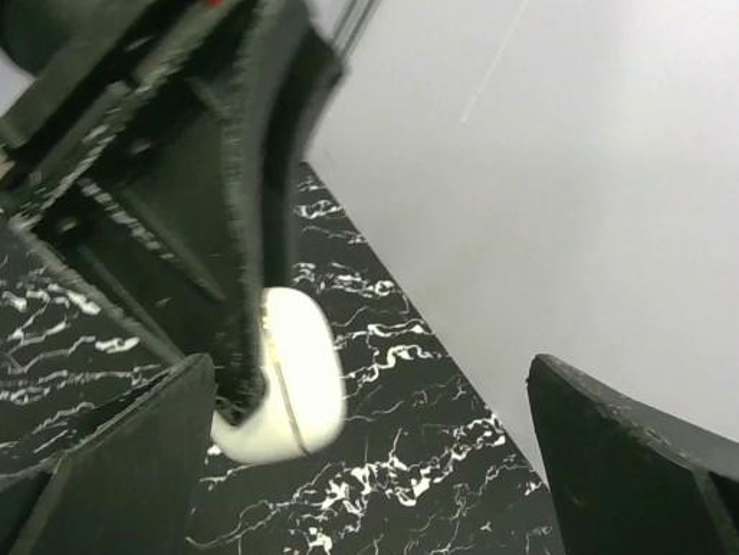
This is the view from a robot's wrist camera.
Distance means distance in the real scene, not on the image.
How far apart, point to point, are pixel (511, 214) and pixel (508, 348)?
It comes to 16.5 cm.
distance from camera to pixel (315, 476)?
52.1 cm or so.
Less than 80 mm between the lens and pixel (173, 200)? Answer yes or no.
no
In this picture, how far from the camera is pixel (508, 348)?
Roughly 70.0 cm from the viewpoint.
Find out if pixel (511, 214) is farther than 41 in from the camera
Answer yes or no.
no
